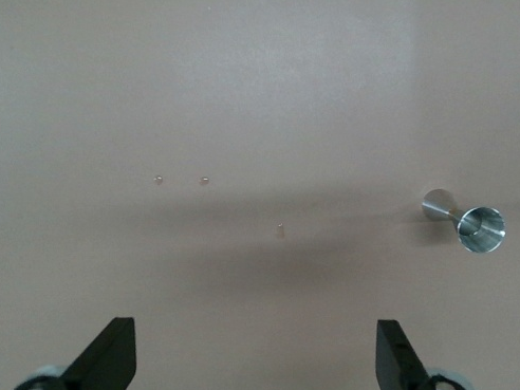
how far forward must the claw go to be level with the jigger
About 27.6 centimetres
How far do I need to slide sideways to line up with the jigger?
Right 22.0 centimetres
